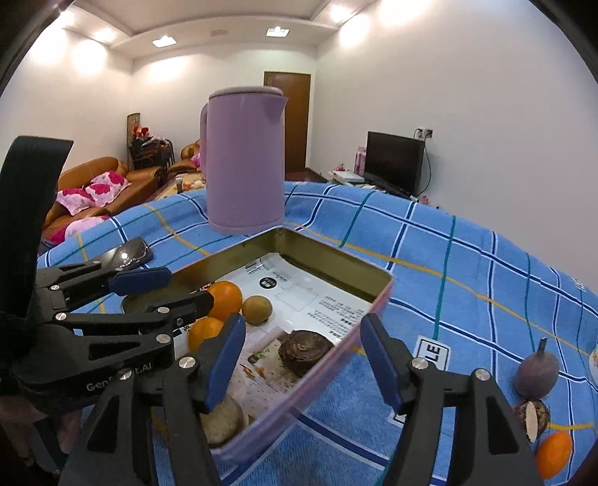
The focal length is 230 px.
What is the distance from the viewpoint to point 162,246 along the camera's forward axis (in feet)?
1.00

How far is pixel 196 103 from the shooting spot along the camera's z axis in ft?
10.28

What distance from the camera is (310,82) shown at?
11.269 feet

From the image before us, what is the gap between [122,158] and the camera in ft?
9.48

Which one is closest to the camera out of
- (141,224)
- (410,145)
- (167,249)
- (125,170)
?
(167,249)

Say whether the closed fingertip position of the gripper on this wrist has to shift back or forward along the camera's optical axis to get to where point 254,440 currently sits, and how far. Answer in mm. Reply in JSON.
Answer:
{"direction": "back", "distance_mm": 36}

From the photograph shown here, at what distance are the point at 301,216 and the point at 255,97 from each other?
22.2cm

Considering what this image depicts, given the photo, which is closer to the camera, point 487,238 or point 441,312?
point 441,312

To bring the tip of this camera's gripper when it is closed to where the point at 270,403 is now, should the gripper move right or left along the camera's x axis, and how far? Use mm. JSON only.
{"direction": "left", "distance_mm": 23}

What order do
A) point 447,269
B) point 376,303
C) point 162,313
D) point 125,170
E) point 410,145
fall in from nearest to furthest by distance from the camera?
point 162,313 < point 376,303 < point 447,269 < point 410,145 < point 125,170

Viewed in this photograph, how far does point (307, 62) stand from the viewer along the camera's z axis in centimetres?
319.4

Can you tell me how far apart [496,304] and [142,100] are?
16.572ft

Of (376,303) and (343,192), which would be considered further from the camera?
(343,192)

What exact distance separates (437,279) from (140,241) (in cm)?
43.0

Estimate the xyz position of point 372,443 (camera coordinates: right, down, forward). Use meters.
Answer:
(0.047, 0.124, 0.110)

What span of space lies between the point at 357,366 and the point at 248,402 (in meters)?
0.09

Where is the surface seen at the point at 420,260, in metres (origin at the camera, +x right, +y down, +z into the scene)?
(0.164, 0.005, 0.286)

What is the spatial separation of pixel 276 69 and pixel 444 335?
4675 mm

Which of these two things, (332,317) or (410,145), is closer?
(332,317)

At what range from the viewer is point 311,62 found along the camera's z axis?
321.4 cm

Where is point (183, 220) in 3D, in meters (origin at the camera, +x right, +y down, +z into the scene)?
(-0.212, -0.067, 0.372)

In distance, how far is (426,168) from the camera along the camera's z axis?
1506mm

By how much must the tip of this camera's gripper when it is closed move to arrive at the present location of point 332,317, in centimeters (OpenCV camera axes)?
(2.9, 2.0, 8.3)

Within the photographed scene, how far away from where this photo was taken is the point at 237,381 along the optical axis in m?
0.15

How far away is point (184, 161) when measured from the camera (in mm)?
3014

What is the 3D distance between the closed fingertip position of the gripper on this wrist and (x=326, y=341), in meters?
0.04

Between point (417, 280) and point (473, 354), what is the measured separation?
0.12 meters
